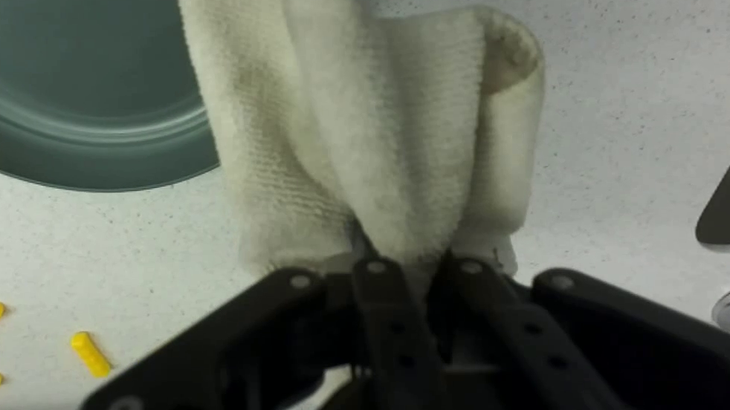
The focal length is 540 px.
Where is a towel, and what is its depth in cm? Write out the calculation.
Location: (373, 112)
Endpoints: (200, 90), (543, 77)
Apparent size = √((543 - 200)² + (90 - 77)²) = 343 px
True size ≈ 9.3 cm
Depth = focal length · true size / apparent size = 540 · 9.3 / 343 = 14.6 cm
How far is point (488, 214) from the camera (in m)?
0.148
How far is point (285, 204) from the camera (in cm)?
15.0
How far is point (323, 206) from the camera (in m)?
0.150
